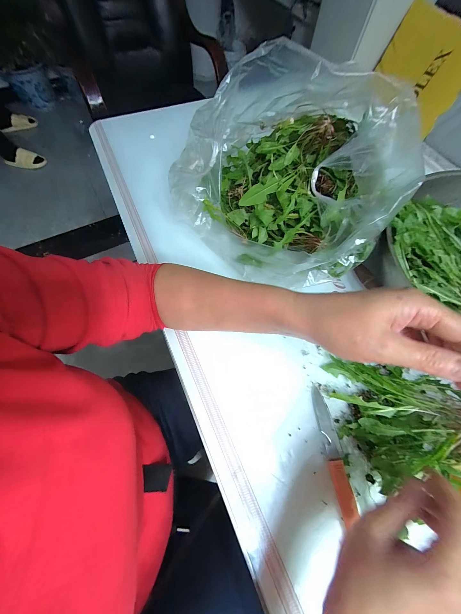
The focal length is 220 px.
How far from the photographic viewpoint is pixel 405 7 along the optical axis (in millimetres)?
1078

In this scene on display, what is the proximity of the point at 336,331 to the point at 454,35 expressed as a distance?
5.343 ft

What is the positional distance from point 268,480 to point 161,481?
0.16 metres

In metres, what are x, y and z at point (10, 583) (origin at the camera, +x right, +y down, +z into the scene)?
(-0.128, 0.161, 0.128)

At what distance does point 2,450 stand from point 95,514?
0.09 meters

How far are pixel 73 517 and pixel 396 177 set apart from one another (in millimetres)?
480

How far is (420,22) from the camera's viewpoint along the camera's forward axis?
3.161 feet

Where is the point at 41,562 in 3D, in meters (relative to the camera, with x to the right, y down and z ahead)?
(-0.121, 0.164, 0.141)

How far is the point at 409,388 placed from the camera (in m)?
0.29

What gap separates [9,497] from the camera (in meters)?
0.14

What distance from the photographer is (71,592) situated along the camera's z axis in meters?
0.14

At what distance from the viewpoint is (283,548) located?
0.25 metres

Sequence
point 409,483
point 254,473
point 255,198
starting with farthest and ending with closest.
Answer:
point 255,198 > point 254,473 > point 409,483

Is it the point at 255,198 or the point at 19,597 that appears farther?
the point at 255,198

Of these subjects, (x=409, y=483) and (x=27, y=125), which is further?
(x=27, y=125)

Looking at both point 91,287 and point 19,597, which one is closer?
point 19,597

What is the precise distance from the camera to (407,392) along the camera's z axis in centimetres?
28.5

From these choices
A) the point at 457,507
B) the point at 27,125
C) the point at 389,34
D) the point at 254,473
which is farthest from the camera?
the point at 27,125

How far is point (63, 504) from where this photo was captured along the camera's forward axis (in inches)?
6.37

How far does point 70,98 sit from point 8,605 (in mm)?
2933

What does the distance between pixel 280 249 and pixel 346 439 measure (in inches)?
11.41

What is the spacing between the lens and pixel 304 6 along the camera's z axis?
122.0 cm

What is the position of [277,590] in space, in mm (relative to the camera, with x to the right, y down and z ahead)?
(50, 305, 236)
